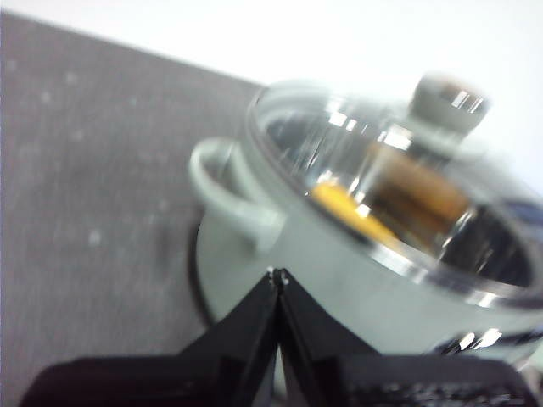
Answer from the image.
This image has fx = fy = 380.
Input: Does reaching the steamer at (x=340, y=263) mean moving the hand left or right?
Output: Right.
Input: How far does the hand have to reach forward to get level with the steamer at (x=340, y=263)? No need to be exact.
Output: 5 cm.
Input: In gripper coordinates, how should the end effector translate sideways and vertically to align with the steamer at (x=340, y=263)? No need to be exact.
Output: Right: 3 cm; down: 2 cm.
